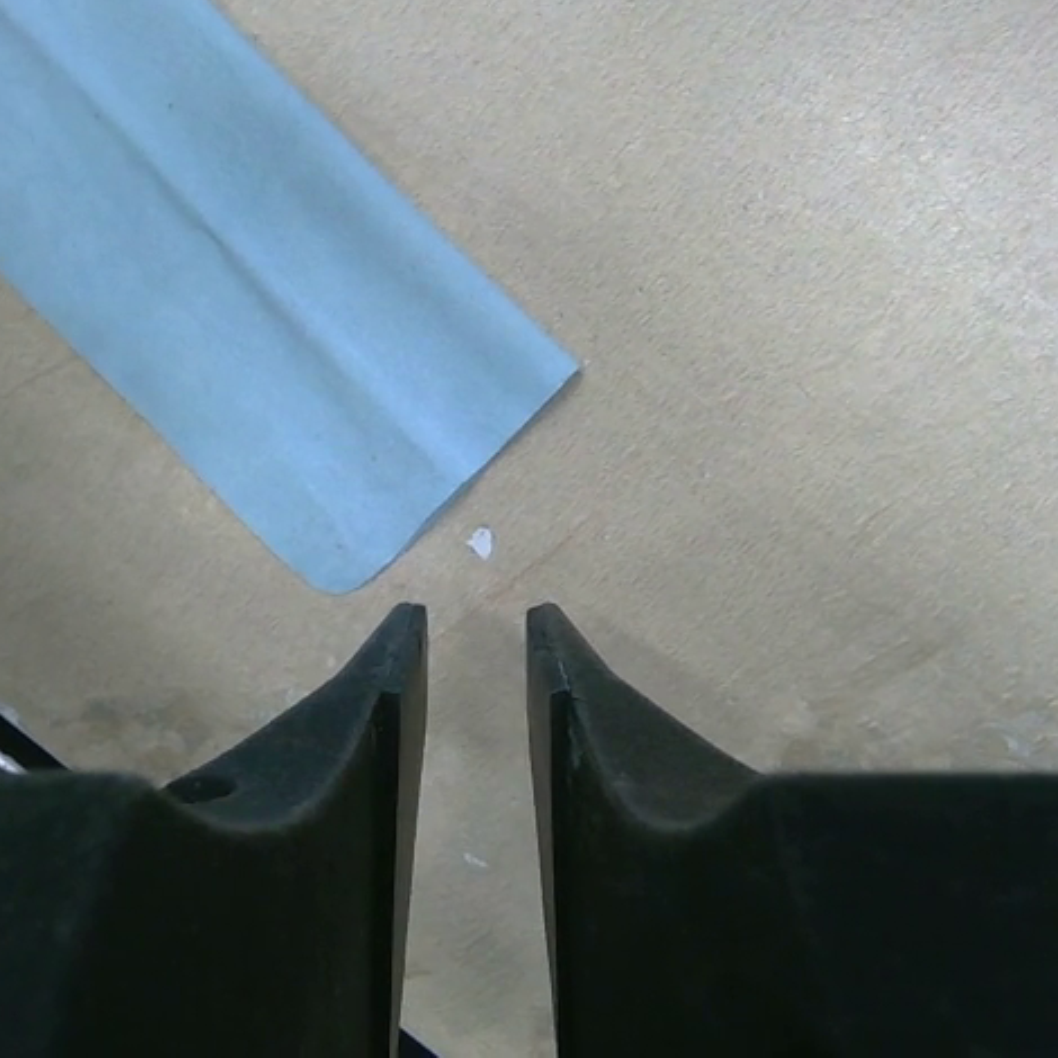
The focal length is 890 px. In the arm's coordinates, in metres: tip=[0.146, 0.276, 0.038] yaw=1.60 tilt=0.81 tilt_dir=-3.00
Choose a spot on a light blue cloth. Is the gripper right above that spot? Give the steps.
Light blue cloth: pixel (336, 370)
Spot straight below the gripper: (494, 596)
Gap right in the picture ≈ -0.030 m
Gap up in the picture ≈ 0.045 m
Picture right, in the arm's axes = (cos(yaw), sin(yaw)) = (cos(1.60), sin(1.60)) = (-0.029, 1.000)
Picture up, in the arm's axes = (-sin(yaw), cos(yaw)) = (-1.000, -0.029)
Move = gap right · picture right + gap up · picture up = -0.030 · (-0.029, 1.000) + 0.045 · (-1.000, -0.029) = (-0.044, -0.031) m
New position = tip + move = (0.146, 0.276) + (-0.044, -0.031) = (0.102, 0.245) m
Length of the move = √((-0.044)² + (-0.031)²) = 0.054 m
Lined up (within 0.02 m)? 0.054 ≥ 0.02, so no
